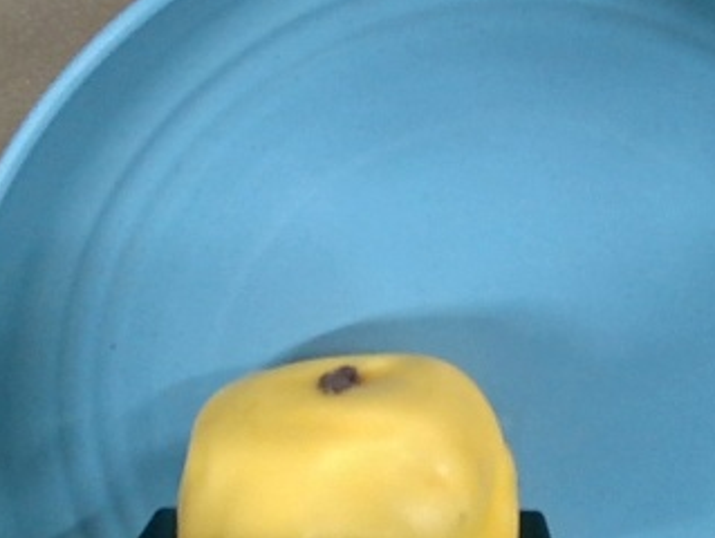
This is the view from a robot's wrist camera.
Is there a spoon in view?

No, there is no spoon in view.

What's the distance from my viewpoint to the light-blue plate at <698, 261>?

15.9 cm

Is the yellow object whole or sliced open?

It looks whole.

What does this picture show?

A smooth yellow object with a small dark spot, possibly a toy fruit, is at the bottom of the view between dark gripper tips, over a round blue dish on a brown surface.

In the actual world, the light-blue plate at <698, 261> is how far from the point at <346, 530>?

8.3 cm

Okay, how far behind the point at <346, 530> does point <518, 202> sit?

3.1 cm

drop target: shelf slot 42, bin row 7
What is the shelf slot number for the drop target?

The shelf slot number is 42.

